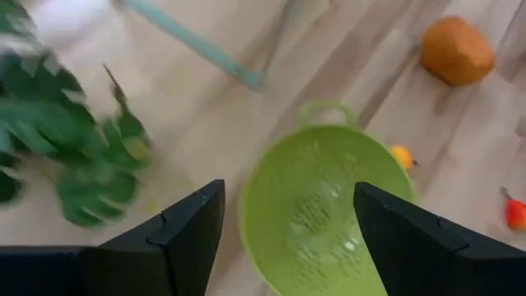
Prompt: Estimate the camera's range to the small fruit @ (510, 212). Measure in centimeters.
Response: 30.8

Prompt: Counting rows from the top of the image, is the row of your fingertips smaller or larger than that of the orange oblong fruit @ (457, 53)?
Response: larger

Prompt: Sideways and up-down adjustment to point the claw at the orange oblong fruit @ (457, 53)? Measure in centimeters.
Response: 21.6 to the right / 5.7 up

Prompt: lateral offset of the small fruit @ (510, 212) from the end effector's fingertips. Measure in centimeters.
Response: 27.7 to the right

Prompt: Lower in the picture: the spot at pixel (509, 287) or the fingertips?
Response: the spot at pixel (509, 287)

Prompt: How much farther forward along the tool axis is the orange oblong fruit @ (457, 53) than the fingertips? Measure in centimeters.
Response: 23.6

